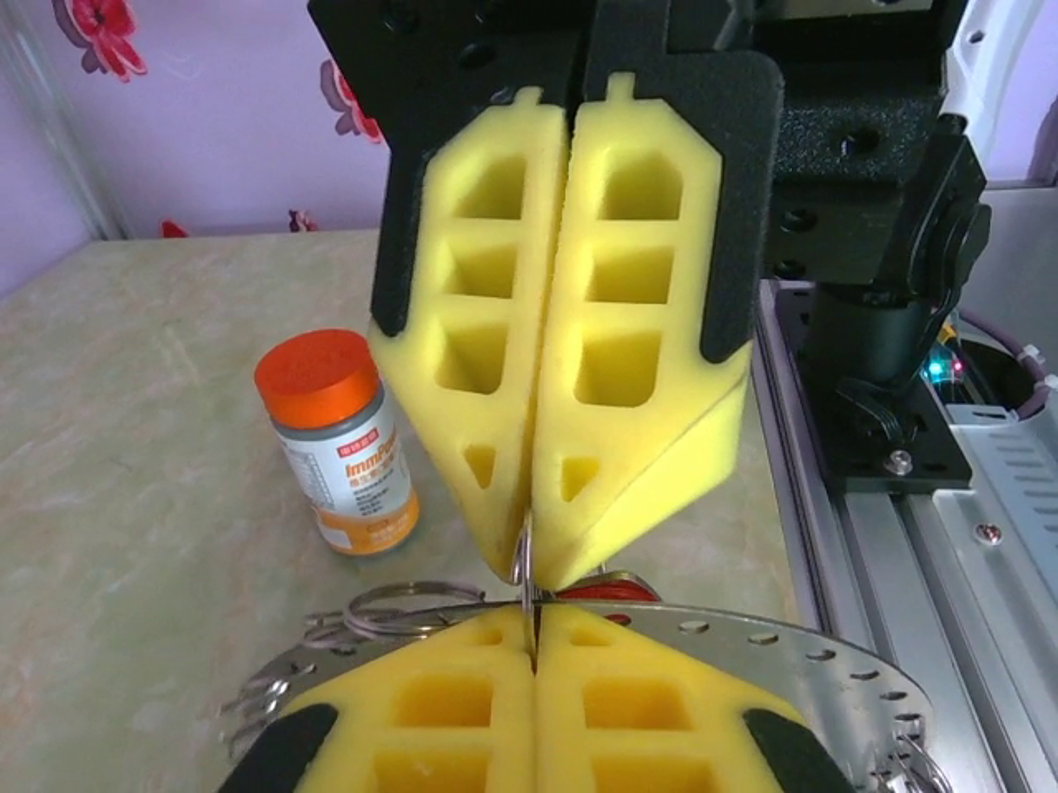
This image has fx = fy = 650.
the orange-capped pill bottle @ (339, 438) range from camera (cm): 28.3
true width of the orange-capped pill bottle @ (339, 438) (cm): 5.0
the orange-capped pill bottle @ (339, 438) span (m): 0.114
